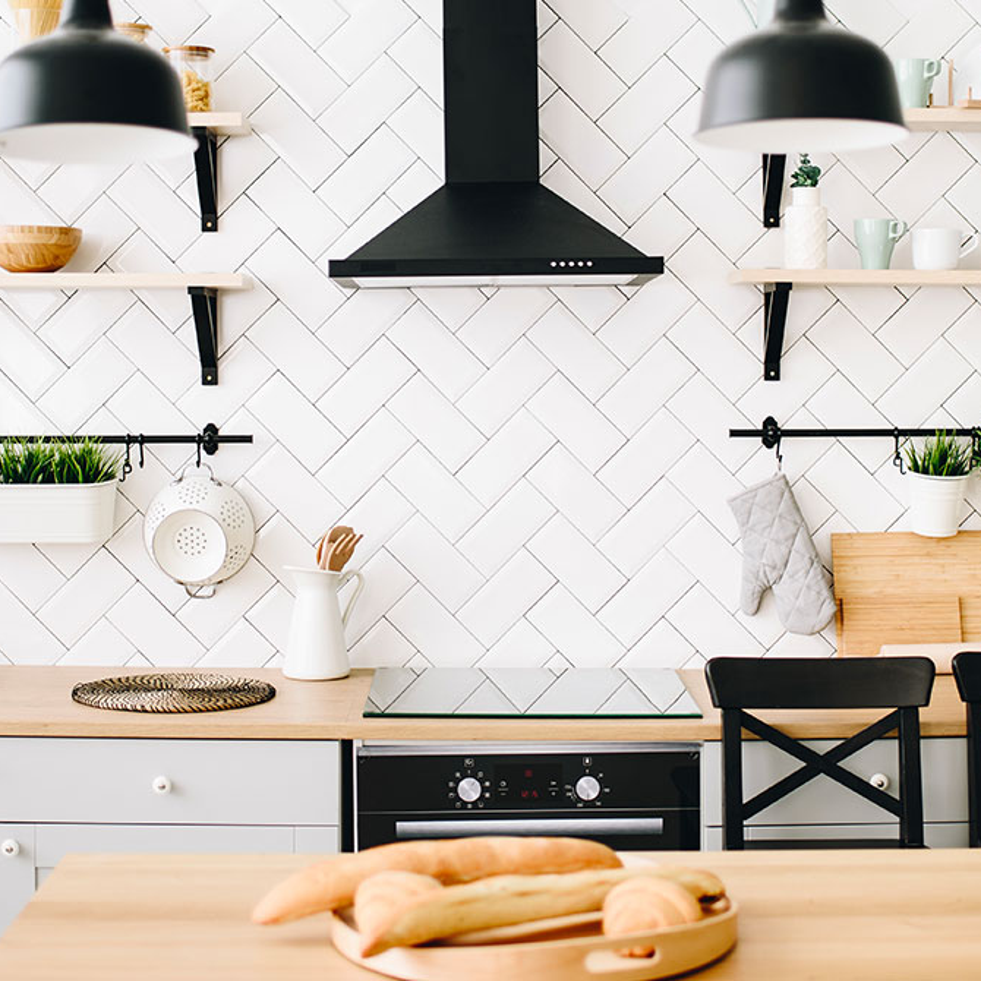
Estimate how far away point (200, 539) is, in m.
3.15
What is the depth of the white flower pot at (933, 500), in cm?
312.5
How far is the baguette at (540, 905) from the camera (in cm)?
135.9
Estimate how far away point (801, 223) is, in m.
3.03
